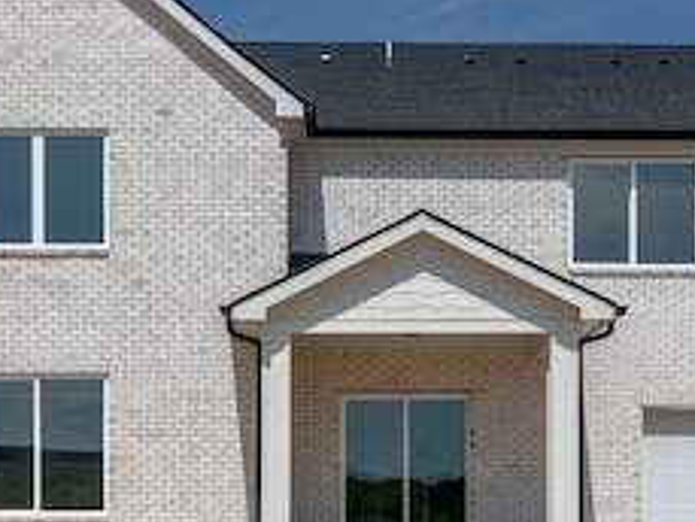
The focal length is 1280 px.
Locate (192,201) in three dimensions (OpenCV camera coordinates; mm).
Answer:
(-2072, -774, 17281)

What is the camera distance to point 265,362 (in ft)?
53.1

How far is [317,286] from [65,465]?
4.17 m

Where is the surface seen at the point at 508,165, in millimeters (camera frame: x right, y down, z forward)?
(2327, -1360, 18758)

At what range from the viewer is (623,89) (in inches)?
791

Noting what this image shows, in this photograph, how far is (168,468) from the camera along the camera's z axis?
1681 cm

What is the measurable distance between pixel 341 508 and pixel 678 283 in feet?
19.1

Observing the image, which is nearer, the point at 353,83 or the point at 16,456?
the point at 16,456

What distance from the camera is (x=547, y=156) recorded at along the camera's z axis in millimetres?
18758

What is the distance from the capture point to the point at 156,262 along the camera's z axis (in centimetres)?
1716

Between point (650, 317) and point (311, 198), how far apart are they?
5195 millimetres

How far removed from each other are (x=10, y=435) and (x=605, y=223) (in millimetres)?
8925

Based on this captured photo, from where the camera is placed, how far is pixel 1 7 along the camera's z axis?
17483 mm

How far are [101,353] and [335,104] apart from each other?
17.3ft

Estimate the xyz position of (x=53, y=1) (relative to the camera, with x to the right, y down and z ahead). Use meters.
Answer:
(-3.93, -3.43, 17.53)

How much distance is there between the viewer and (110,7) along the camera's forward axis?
17536 mm

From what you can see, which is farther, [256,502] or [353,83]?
[353,83]

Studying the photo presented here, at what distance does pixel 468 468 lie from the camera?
18.0 meters

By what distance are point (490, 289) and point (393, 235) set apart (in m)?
1.46

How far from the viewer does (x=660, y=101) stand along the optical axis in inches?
767
